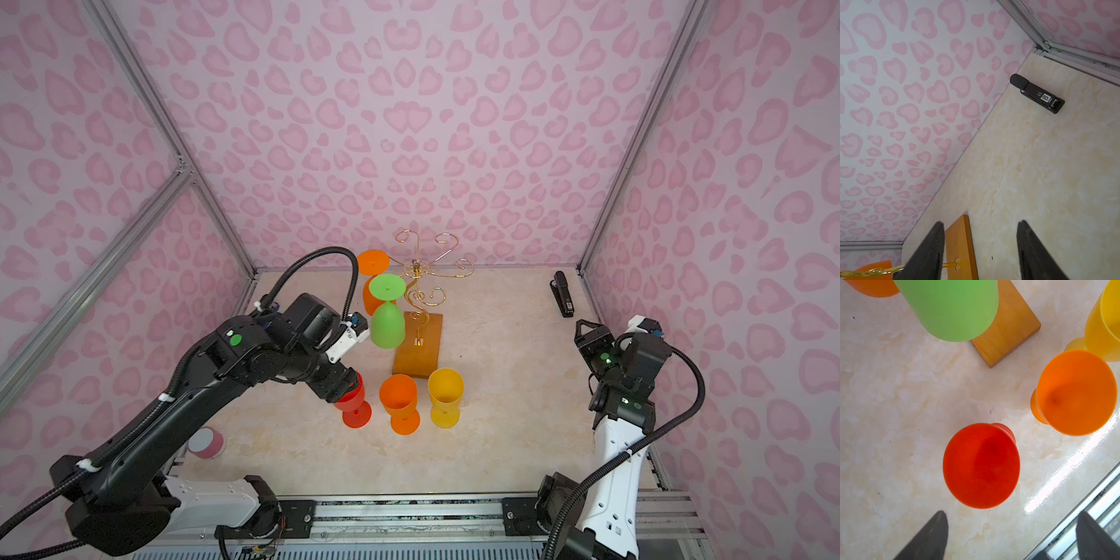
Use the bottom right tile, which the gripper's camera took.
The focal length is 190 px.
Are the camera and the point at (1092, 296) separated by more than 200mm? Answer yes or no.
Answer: Yes.
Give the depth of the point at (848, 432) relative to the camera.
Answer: 420mm.
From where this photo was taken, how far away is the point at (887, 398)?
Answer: 403mm.
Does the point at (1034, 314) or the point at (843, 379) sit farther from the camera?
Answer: The point at (843, 379).
